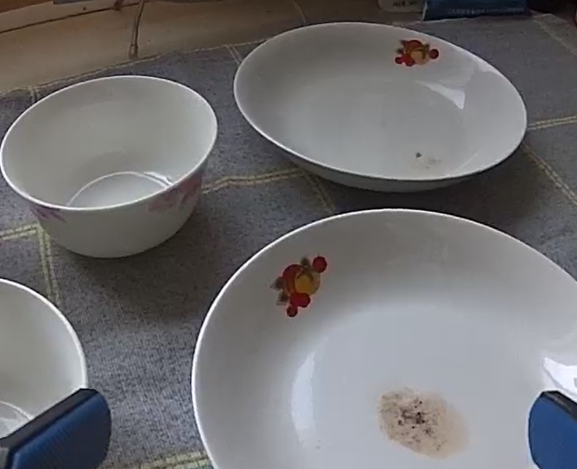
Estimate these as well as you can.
the point at (165, 339) vs the point at (306, 212) closest = the point at (165, 339)
point-to-point distance the point at (373, 254)–the point at (429, 181) = 0.056 metres
further back: the point at (373, 254) or the point at (11, 31) = the point at (11, 31)
nearer the camera, the point at (488, 131) or the point at (429, 181) = the point at (429, 181)
sensor-to-point at (535, 140) distance = 0.413 metres
distance the point at (11, 31) to the point at (165, 339) = 0.367 metres
distance between the point at (535, 140) and the point at (306, 212) = 0.178 metres
